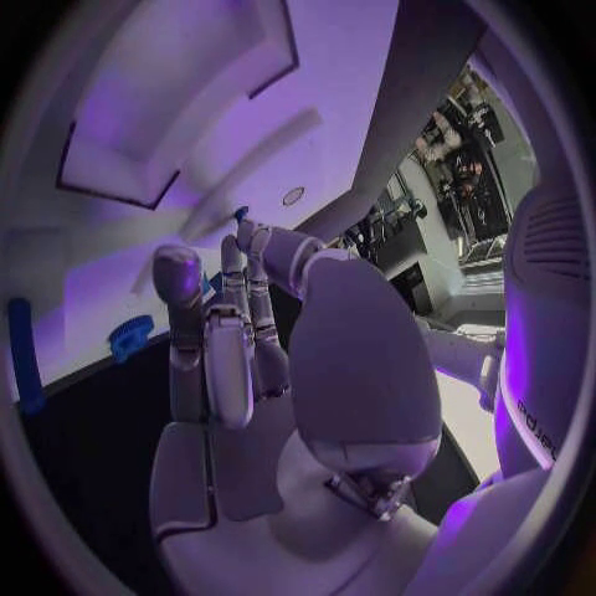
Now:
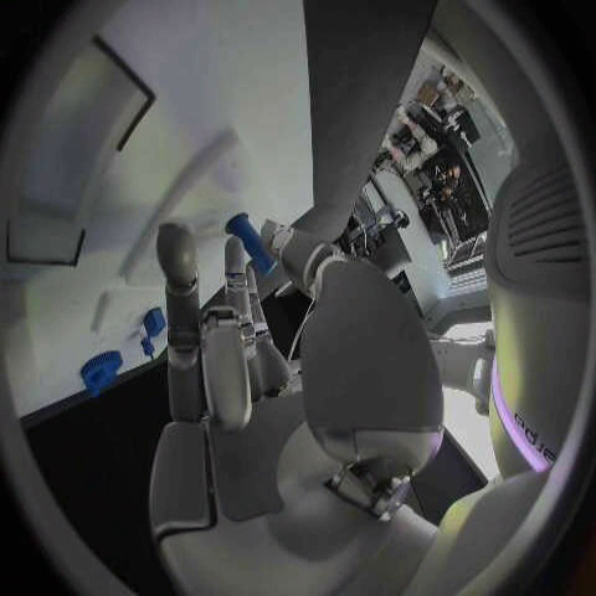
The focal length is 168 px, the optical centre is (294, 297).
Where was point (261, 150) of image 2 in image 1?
[328, 134]
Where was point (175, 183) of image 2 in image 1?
[256, 149]
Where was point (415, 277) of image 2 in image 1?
[429, 270]
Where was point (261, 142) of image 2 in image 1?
[331, 127]
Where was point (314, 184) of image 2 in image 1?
[356, 169]
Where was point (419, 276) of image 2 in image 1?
[432, 269]
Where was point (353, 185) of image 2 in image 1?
[385, 173]
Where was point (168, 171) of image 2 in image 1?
[253, 137]
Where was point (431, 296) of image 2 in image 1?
[443, 291]
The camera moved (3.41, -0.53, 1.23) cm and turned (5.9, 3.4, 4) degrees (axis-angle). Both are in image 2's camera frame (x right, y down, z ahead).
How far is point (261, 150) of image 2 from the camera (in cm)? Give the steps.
Same point in image 1: (328, 134)
Lens distortion: too large to triangulate
Estimated depth ≈ 9.4 cm
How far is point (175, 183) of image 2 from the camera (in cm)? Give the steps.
Same point in image 1: (256, 149)
Lens distortion: too large to triangulate
Estimated depth ≈ 6.8 cm
